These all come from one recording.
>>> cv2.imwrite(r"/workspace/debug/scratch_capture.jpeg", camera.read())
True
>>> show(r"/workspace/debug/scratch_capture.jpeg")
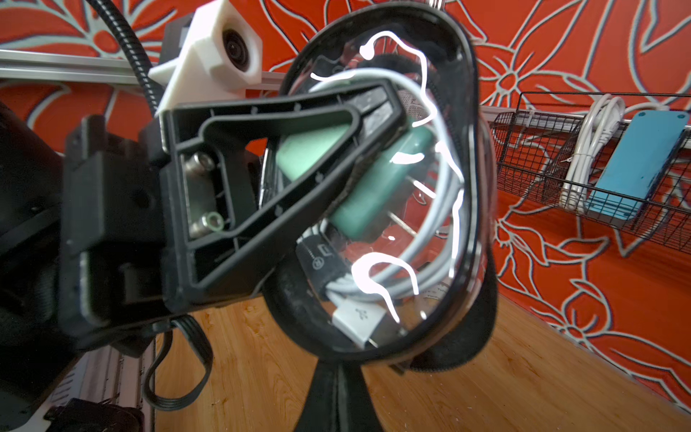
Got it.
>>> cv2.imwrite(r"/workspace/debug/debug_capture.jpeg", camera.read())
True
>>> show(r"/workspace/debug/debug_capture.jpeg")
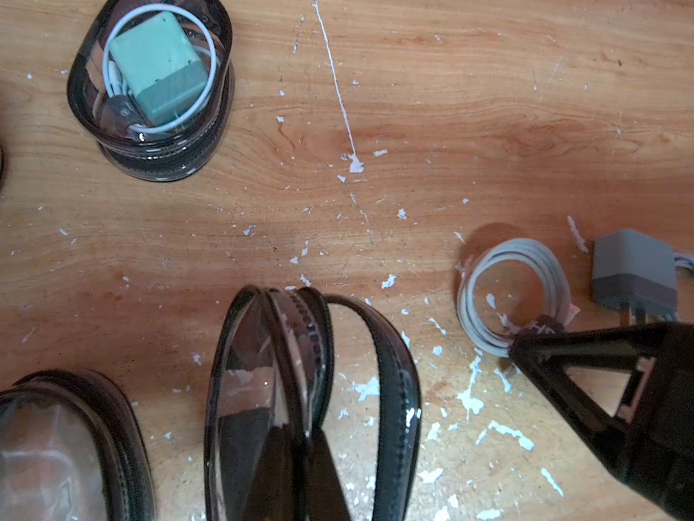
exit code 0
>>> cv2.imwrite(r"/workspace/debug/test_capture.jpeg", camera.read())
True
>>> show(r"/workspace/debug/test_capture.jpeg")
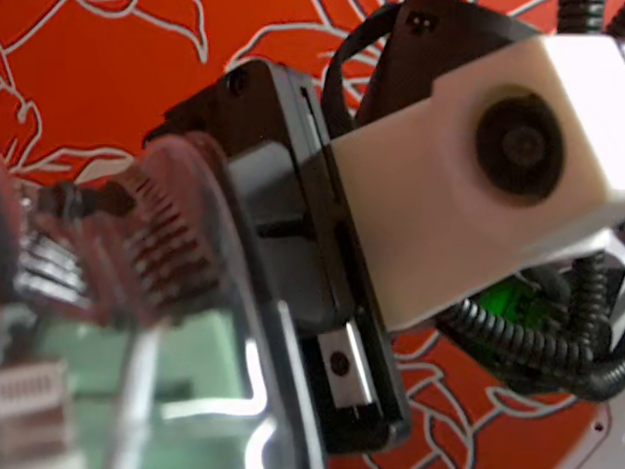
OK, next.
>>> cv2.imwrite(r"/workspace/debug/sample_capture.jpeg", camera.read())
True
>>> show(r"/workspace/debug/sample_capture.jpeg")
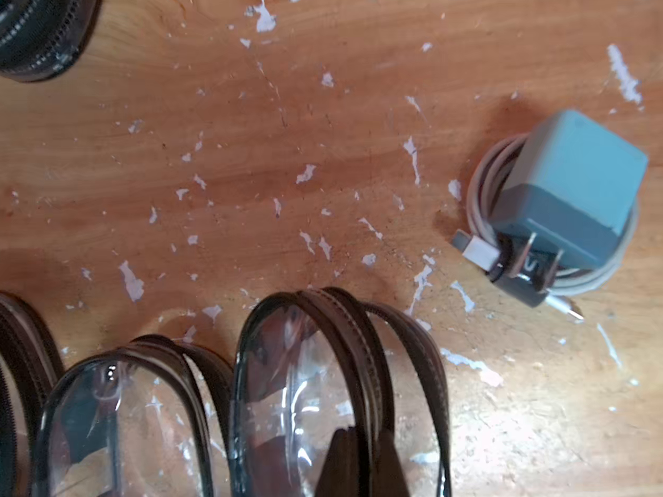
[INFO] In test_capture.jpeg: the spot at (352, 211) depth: 177 millimetres.
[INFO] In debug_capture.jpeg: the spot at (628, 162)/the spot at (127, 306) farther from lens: The spot at (628, 162).
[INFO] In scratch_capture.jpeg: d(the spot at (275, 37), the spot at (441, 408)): 664 millimetres.
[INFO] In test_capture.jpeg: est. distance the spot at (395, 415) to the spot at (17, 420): 142 millimetres.
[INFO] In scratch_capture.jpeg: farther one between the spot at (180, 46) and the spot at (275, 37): The spot at (275, 37).
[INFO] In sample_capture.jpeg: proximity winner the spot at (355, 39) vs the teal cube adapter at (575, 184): The teal cube adapter at (575, 184).
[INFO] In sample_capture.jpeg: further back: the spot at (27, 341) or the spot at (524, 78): The spot at (27, 341).
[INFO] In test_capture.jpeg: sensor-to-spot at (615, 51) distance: 139 millimetres.
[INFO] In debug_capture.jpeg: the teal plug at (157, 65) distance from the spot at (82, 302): 126 millimetres.
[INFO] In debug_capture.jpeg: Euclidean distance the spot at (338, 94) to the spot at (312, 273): 122 millimetres.
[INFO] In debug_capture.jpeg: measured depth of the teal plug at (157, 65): 168 millimetres.
